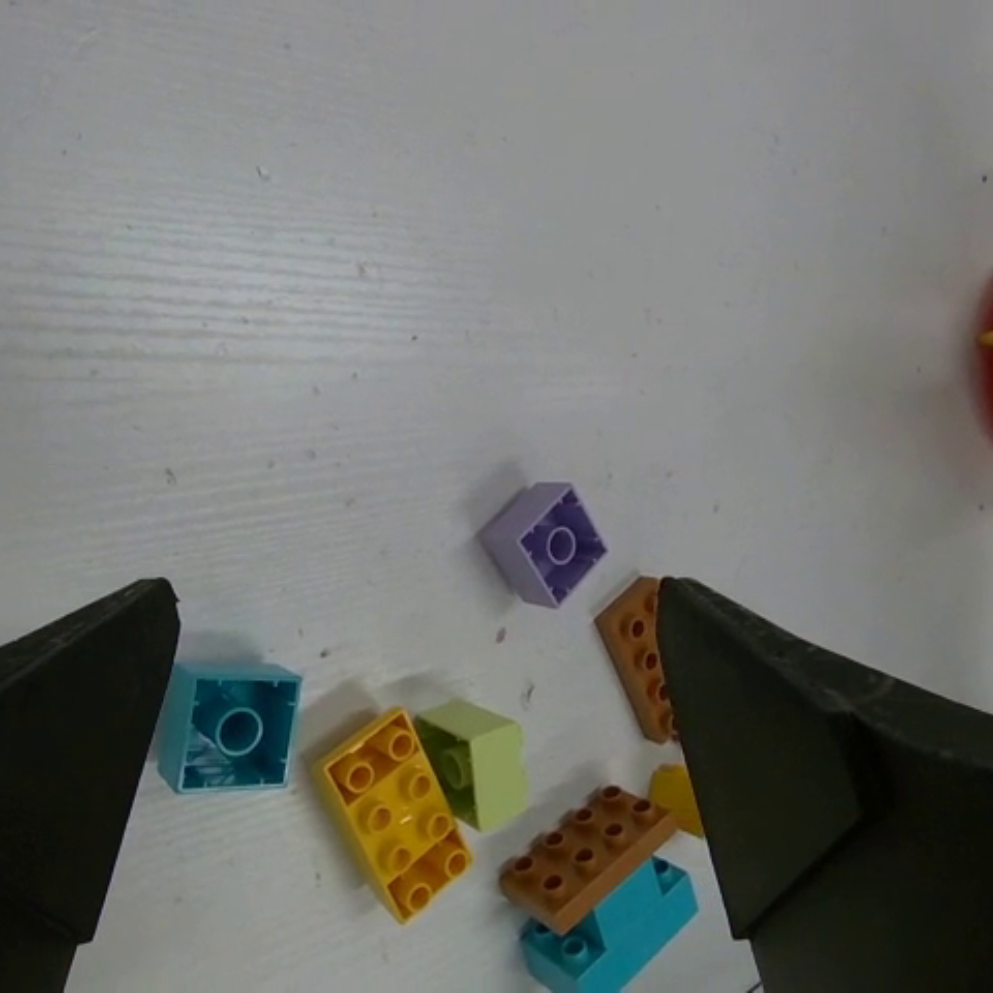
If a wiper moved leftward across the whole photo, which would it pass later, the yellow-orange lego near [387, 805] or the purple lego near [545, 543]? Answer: the yellow-orange lego
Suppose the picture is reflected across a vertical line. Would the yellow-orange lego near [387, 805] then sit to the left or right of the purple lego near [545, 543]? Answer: right
